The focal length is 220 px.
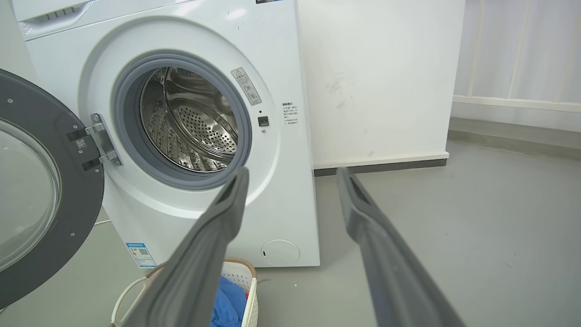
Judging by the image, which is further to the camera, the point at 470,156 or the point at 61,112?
the point at 470,156

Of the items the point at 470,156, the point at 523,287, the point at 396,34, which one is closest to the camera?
the point at 523,287

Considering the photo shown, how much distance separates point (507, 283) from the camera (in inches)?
22.14

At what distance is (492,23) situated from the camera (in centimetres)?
118.5

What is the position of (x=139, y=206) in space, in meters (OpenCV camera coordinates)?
(-0.417, 0.130, 0.620)

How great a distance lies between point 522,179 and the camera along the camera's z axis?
0.935 m

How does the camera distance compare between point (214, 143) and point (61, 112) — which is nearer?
point (61, 112)

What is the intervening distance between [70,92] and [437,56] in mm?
1235

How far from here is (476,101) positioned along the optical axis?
136.0cm

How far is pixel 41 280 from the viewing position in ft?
1.461

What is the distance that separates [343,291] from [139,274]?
26.93 inches

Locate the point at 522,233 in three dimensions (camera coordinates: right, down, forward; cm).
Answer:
(76.9, 24.0, 69.6)

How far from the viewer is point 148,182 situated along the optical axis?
605mm

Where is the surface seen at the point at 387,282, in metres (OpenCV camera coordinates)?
(0.028, 0.035, 0.063)

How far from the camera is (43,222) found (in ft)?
1.453

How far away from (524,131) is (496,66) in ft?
1.346

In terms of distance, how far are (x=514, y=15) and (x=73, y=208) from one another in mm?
1993

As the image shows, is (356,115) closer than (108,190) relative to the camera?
No

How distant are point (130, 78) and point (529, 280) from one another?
111.6 cm

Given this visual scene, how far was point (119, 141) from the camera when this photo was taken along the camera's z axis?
560 millimetres

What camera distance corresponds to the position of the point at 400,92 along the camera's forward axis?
99.7cm

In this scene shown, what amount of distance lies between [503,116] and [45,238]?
2.103 metres

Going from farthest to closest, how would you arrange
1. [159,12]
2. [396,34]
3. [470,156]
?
[470,156] → [396,34] → [159,12]
